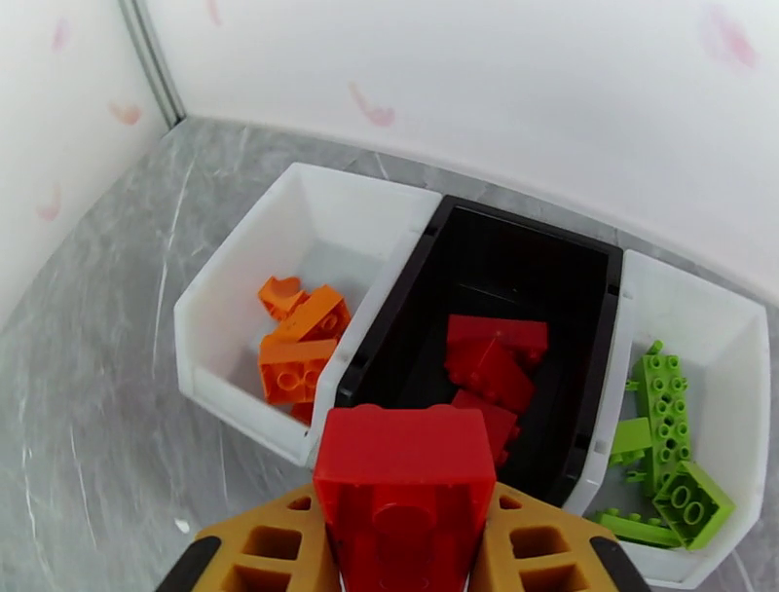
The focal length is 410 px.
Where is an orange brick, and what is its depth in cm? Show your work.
Location: (290, 366)
Edge pixels: (297, 342), (298, 403)
Apparent size = sqrt((298 - 297)^2 + (403 - 342)^2) = 61 px
True size: about 3.7 cm
Depth = focal length * true size / apparent size = 410 * 3.7 / 61 = 24.9 cm
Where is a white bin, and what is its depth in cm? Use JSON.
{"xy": [345, 231], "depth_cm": 32.0}
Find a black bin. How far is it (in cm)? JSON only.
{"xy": [482, 260], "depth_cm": 27.4}
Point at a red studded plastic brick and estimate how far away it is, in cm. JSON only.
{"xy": [404, 477], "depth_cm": 6.3}
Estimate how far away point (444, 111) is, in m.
0.371
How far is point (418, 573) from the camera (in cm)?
7.0
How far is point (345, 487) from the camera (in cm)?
6.3
